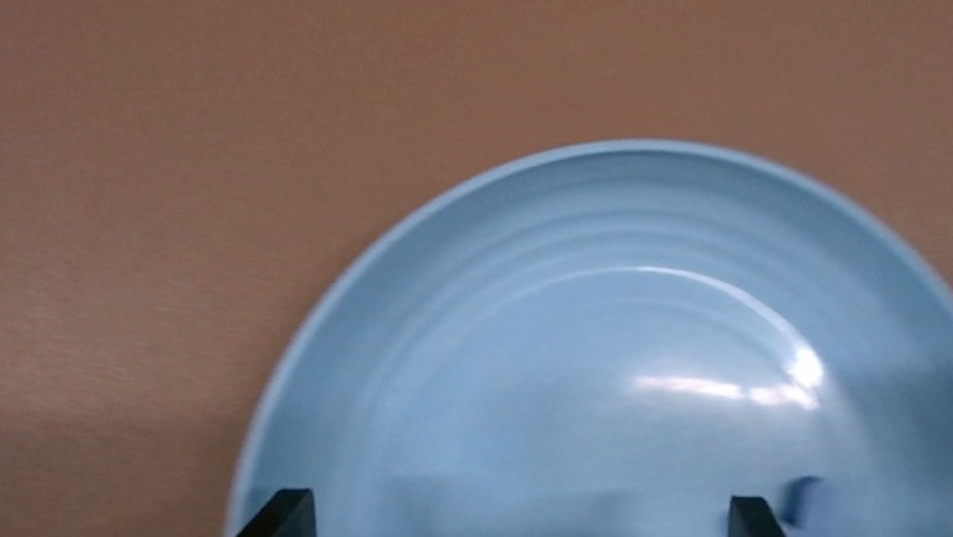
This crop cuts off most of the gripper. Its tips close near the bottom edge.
In which lateral direction, left or right, does the blue plate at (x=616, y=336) sit relative to the gripper?
a: left b: right
Answer: b
How far ahead of the fingertips is the blue plate, measured along the gripper's pointing direction?
a: 2.4 inches b: 0.3 inches c: 0.6 inches d: 1.2 inches
Answer: d
